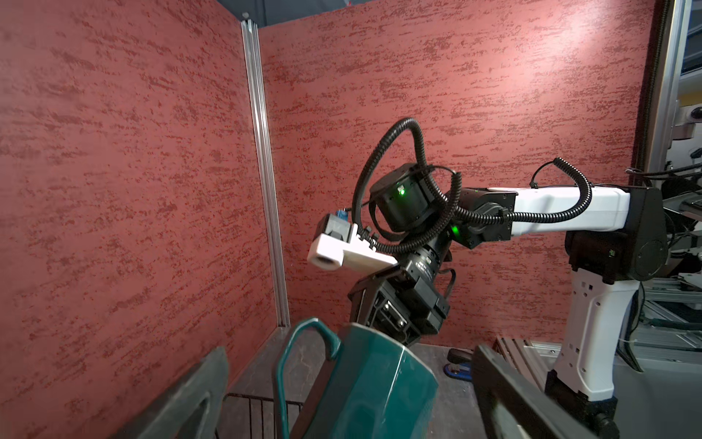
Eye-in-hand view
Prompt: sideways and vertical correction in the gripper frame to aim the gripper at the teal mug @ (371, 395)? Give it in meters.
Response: It's 0.014m right and 0.073m down in the gripper's frame.

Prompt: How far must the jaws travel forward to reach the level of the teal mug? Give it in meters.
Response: Looks like 0.027m.

